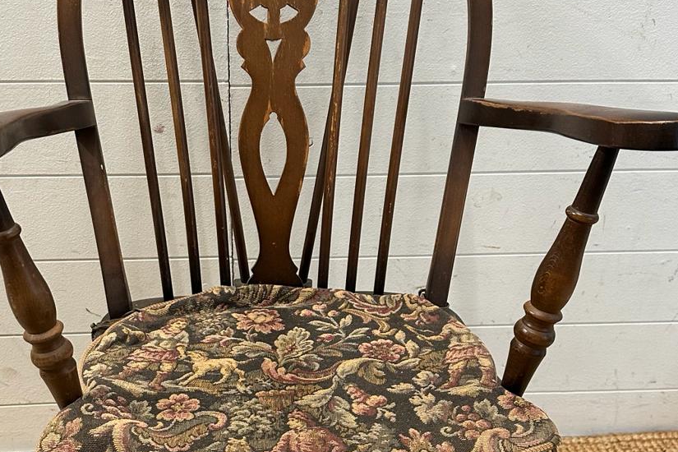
How far is the tapestry seat cushion near (293,395) located from the rocking chair near (263,319)? Reply in plain English.

Around 0.151 m.

Less than 0.59 m between the lens and the pierced splat near (271,29)?

No.

Which one is more distant from the lens: the rocking chair near (263,319) or the surface at (619,232)? Reply in plain English.

The surface at (619,232), it's more distant.

For the surface at (380,381) and the surface at (408,269), which is farther from the camera? Reply in plain English.

the surface at (408,269)

i need the depth for the tapestry seat cushion near (293,395)
Reply in plain English.

That's 0.956 m.

What's the z-distance of the surface at (7,30) from the camera? Reply in plain English.

1.286 m, roughly.

How far apart are the surface at (619,232) and the pierced splat near (271,29) in real space, point to point? Reply in plain English.

The distance is about 0.617 m.

